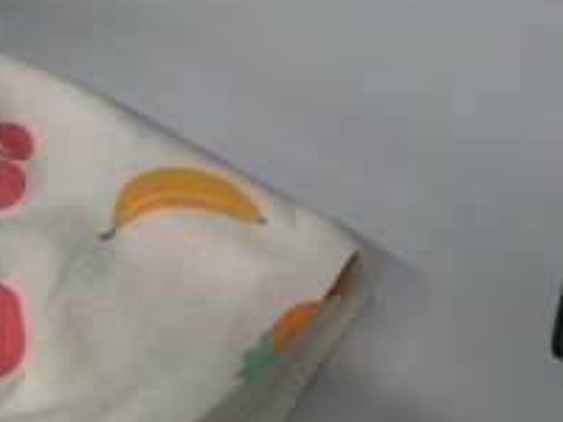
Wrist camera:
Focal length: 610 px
- camera depth of pixel (263,420): 5.8 inches
- distance from pixel (91,367) to pixel (474,291): 3.8 inches
- line length pixel (159,32) to pixel (263,420): 6.2 inches
- Euclidean pixel (195,82)–pixel (9,150): 2.8 inches
- camera depth of pixel (474,291): 6.3 inches
- pixel (91,367) distance to camera: 5.9 inches
